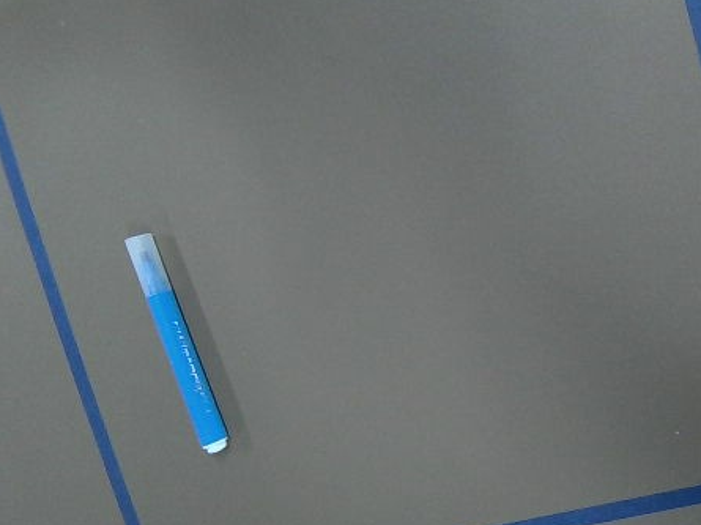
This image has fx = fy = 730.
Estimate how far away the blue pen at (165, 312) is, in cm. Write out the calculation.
Actual span ≈ 13.3 cm
Edge pixels: (137, 237), (218, 450)
Apparent span = √((218 − 137)² + (450 − 237)²) = 228 px
Distance from the camera = focal length × actual span ÷ apparent span = 730 × 13.3 ÷ 228 = 42.6 cm
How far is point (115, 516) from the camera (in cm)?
45.8
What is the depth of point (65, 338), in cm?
45.0
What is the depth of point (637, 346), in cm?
37.5
